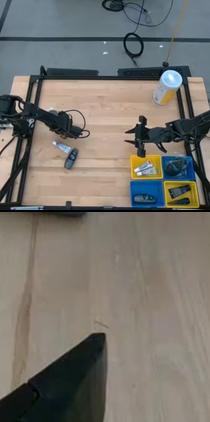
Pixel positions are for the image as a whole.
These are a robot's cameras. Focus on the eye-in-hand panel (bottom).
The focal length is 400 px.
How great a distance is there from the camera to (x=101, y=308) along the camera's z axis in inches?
12.52

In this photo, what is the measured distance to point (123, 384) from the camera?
281 millimetres

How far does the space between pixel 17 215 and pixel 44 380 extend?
0.333 m

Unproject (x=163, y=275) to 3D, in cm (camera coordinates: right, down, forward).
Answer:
(5.1, -3.6, 33.7)

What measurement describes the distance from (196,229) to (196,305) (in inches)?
3.55

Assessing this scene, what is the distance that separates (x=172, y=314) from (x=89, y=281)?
0.075 m

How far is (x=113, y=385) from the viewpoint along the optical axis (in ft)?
0.920

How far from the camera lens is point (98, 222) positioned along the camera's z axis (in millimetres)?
375

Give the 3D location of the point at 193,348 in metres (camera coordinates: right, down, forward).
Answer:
(0.066, 0.023, 0.295)

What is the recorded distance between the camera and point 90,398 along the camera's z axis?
8.3 cm

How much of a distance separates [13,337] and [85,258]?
0.314ft

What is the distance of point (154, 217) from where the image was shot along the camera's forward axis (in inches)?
14.94

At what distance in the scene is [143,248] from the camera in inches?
13.99

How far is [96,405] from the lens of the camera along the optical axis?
90 mm

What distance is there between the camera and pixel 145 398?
275 millimetres

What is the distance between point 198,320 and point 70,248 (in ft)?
0.428

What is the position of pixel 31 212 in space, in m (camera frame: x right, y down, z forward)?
(-0.071, -0.102, 0.385)

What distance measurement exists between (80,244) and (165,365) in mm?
139
